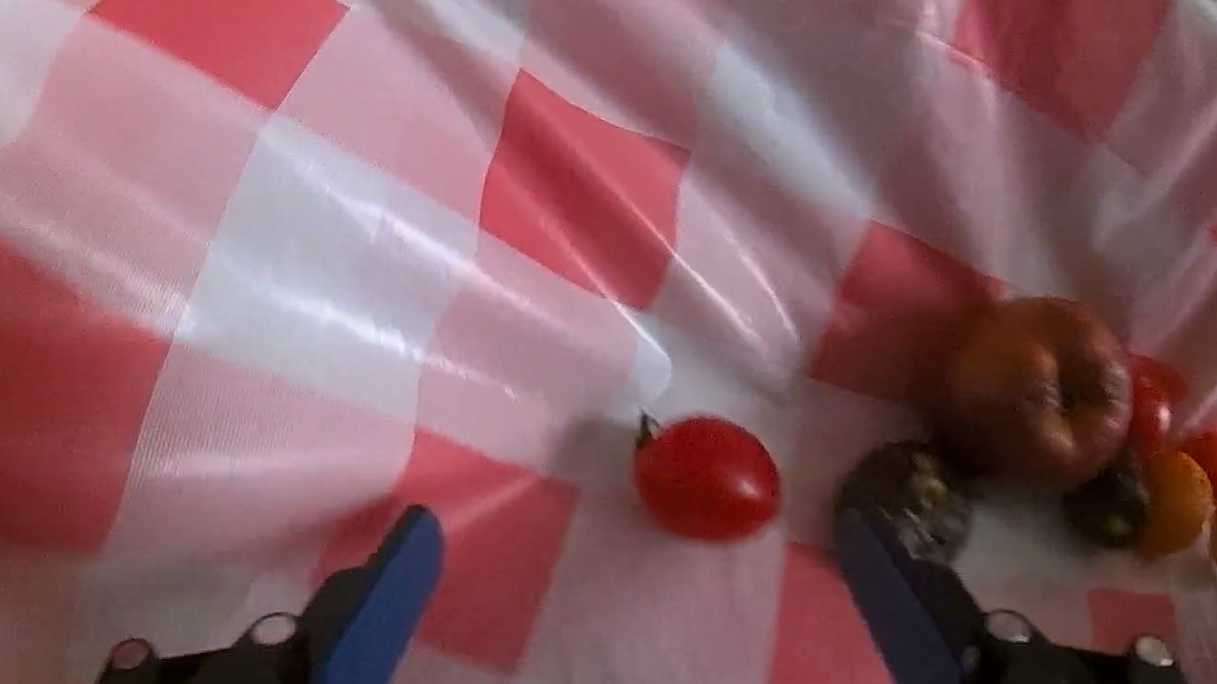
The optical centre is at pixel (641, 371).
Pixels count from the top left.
I need the 3D location of the apple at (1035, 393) in the camera's coordinate frame (x right, y up, z backward). What is it in cm?
[10.2, -0.8, -12.5]
